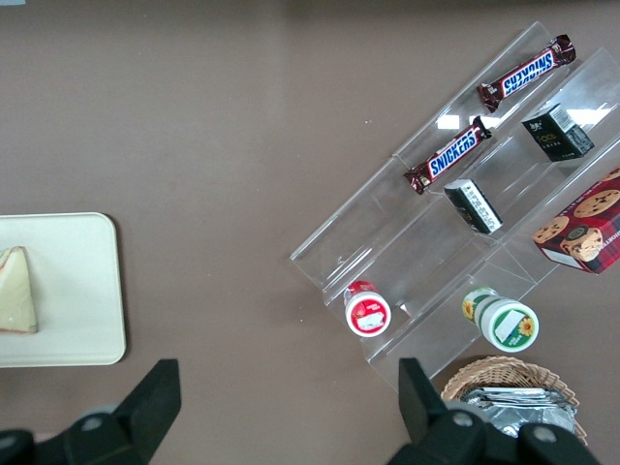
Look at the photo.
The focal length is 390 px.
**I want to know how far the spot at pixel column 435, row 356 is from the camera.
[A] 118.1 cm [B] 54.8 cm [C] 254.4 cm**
B

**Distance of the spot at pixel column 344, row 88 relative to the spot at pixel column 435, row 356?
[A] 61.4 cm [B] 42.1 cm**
B

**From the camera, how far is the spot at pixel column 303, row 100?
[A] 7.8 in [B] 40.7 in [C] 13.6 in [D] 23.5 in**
D

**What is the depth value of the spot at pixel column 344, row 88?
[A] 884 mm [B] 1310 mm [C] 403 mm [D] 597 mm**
D

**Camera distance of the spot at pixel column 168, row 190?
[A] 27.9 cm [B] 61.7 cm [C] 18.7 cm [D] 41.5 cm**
B

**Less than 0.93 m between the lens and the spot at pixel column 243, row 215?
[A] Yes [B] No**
A

